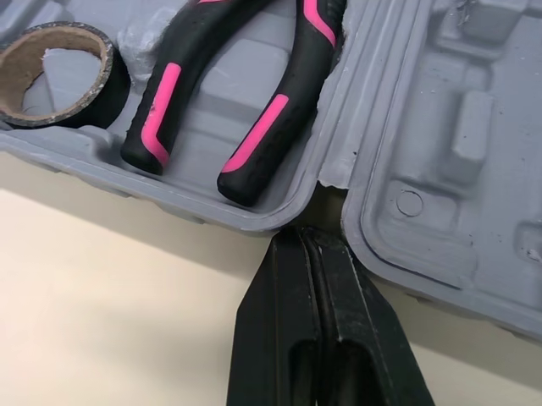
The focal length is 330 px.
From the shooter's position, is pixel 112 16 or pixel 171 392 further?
pixel 112 16

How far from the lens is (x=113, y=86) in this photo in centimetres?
9.9

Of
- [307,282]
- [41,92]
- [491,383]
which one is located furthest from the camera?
[41,92]

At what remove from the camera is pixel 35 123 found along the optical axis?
0.309 feet

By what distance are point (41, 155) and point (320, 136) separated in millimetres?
74

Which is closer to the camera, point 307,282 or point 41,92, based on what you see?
point 307,282

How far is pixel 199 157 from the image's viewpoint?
0.098 metres

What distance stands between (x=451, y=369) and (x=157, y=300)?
0.084 m

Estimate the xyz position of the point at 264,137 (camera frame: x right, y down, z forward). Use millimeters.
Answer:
(-2, -18, 89)

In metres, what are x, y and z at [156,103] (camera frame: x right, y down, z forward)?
(-0.033, -0.028, 0.093)

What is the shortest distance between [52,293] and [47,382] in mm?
25

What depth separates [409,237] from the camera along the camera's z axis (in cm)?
8.2

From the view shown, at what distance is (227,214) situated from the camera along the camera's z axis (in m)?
0.080

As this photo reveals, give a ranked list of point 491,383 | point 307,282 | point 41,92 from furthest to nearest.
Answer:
point 41,92 → point 491,383 → point 307,282

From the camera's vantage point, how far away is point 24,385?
93 mm

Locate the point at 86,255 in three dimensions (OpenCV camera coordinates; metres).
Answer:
(-0.058, 0.017, 0.102)

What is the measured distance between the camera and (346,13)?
9.6cm

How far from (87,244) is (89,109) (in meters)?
0.041

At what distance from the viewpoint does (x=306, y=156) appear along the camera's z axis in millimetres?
84

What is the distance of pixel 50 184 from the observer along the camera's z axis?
108 millimetres

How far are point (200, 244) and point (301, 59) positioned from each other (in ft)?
0.204

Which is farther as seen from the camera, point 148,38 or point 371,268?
point 148,38

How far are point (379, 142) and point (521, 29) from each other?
0.235 feet
